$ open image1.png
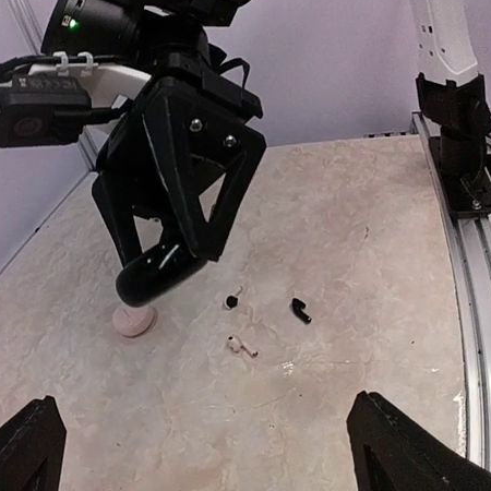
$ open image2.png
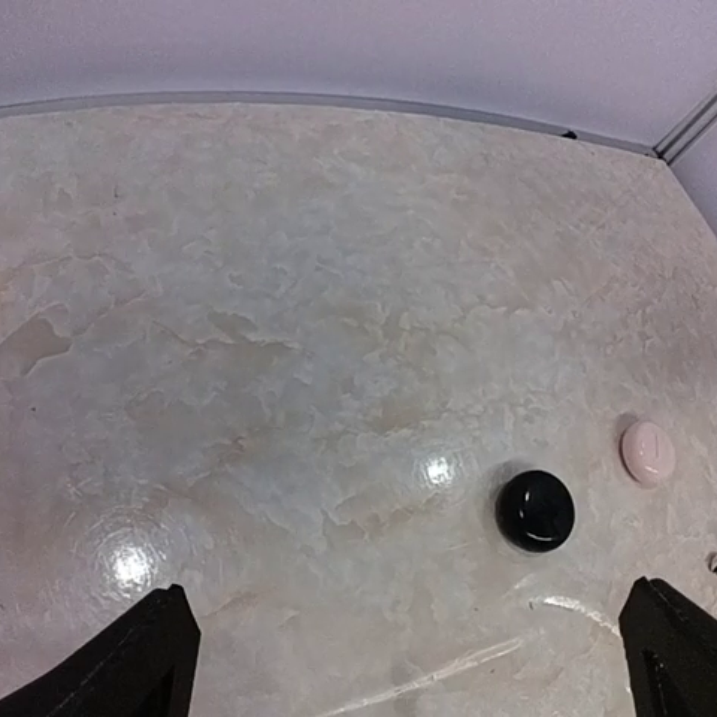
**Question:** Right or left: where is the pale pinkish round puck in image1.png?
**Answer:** left

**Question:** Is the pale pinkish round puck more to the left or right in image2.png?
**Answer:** right

